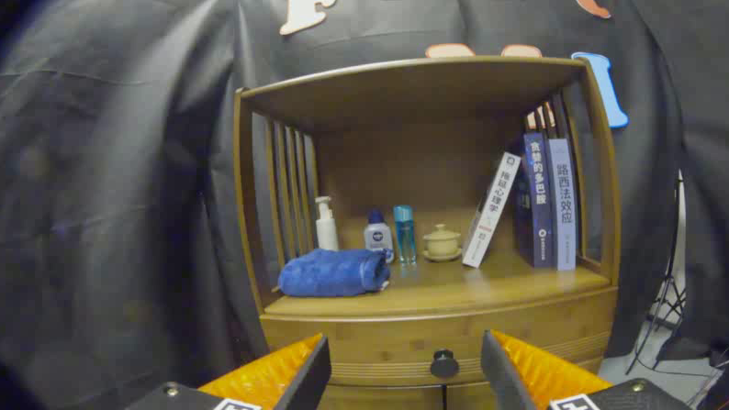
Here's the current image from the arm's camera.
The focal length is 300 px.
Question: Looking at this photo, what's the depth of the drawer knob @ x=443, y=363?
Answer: 31.3cm

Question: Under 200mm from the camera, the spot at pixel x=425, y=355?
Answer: nope

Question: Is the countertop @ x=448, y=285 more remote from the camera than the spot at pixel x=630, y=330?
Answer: nope

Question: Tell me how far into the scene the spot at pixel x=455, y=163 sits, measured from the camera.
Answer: 69.9cm

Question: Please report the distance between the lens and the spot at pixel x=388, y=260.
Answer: 64.9cm

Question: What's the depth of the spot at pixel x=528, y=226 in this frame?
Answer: 49.9cm

